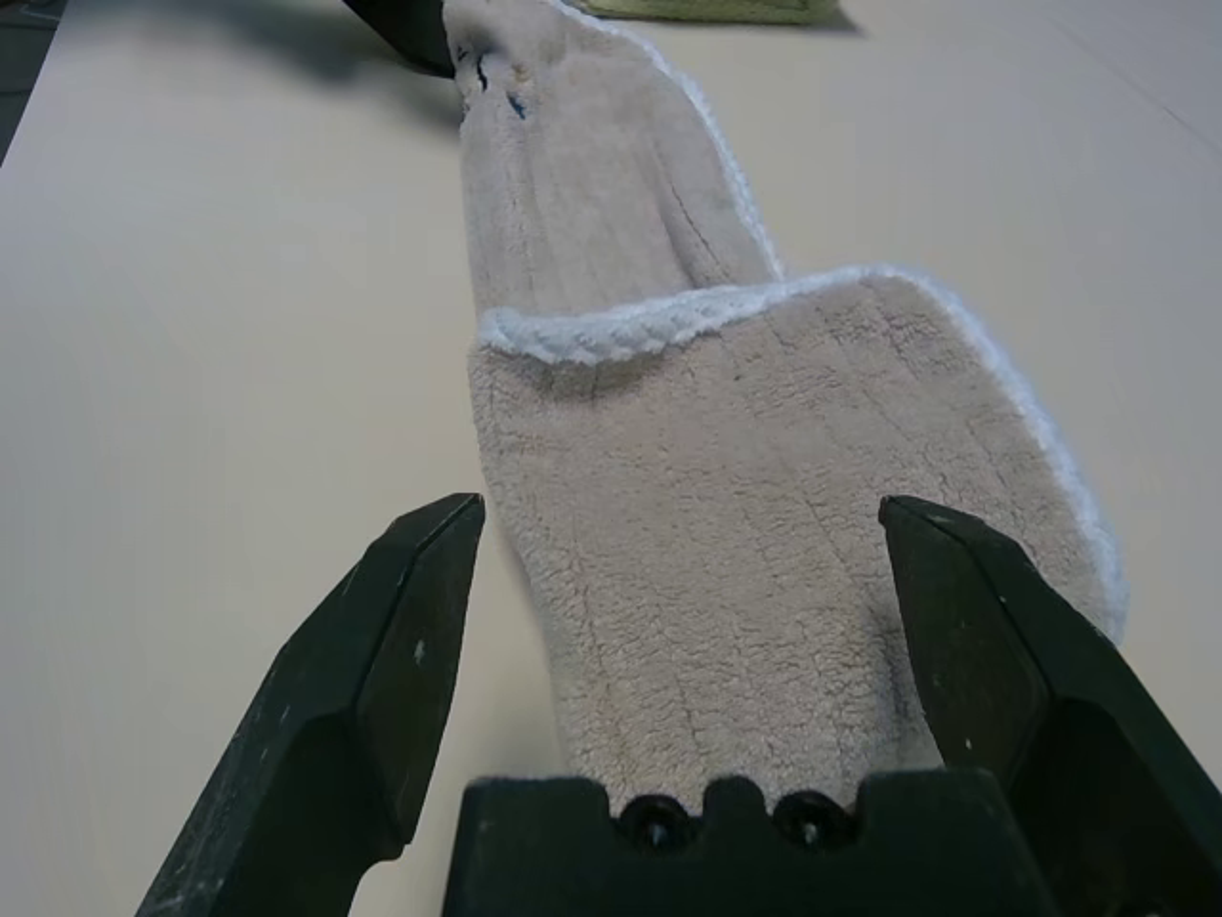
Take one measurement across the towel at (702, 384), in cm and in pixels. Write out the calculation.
Real size ≈ 13.1 cm
Edge pixels: (481, 449), (965, 308)
Size in the image = √((965 − 481)² + (449 − 308)²) = 504 px
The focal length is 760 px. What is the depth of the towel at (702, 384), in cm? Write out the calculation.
Distance = focal length × real size / size in the image = 760 × 13.1 / 504 = 19.8 cm
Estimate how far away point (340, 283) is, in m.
0.224
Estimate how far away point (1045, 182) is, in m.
0.358
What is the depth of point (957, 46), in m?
0.443
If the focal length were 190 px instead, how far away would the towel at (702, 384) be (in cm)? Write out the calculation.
Distance = focal length × real size / size in the image = 190 × 13.1 / 504 = 4.9 cm
